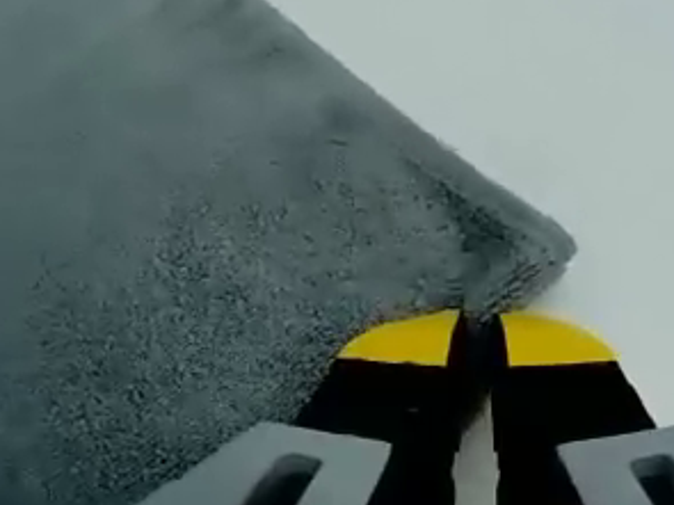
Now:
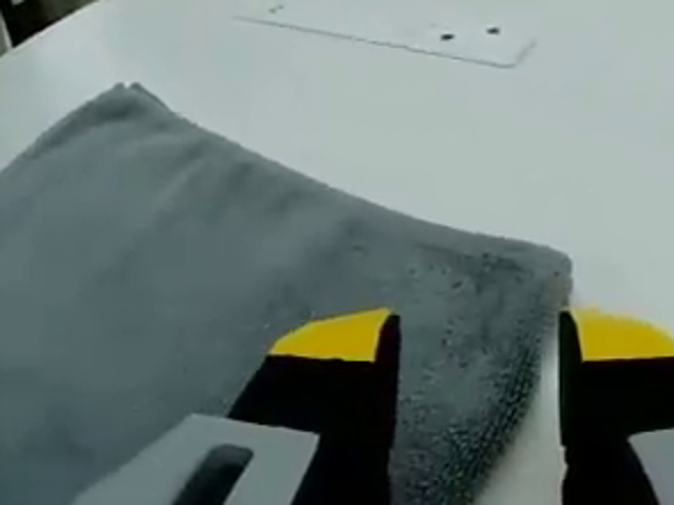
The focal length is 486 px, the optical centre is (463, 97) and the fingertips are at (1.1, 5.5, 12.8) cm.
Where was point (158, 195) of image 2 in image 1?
[134, 9]
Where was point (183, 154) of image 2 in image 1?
out of view
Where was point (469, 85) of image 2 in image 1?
out of view
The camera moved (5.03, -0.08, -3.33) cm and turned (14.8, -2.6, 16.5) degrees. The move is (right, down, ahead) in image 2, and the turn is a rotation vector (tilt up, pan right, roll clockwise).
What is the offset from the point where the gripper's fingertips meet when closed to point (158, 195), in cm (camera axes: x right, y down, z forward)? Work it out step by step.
Same point in image 1: (134, 9)
Lens distortion: too large to triangulate
Depth by eye: about 22.2 cm
Right of the camera: about -16.6 cm
Down from the camera: about 5.3 cm
From the fingertips = (right, down, depth) - fingertips = (-16.6, 5.3, 22.2) - (1.1, 5.5, 12.8) = (-17.7, -0.2, 9.4) cm
Between the fingers? no
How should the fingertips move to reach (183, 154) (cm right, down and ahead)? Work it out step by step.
Same point in image 1: out of view, so can't triangulate
Depth by eye: about 25.3 cm
Right of the camera: about -16.7 cm
Down from the camera: about 3.4 cm
From the fingertips = (right, down, depth) - fingertips = (-16.7, 3.4, 25.3) - (1.1, 5.5, 12.8) = (-17.8, -2.1, 12.5) cm
Between the fingers? no
